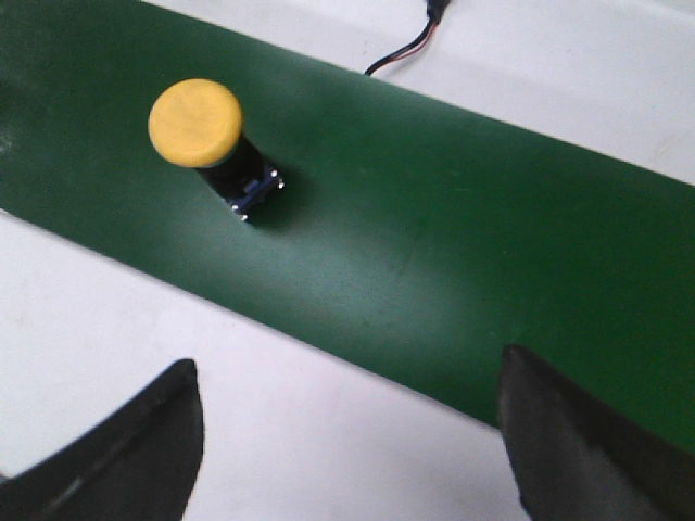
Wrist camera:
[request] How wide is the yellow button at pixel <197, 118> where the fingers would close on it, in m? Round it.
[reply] 0.03 metres
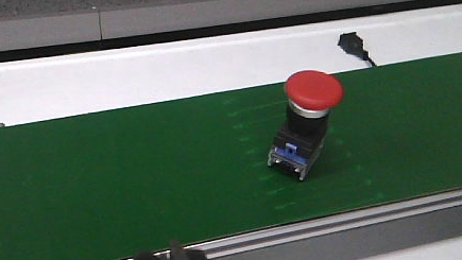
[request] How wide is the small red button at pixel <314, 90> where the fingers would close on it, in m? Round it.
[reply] 0.04 metres
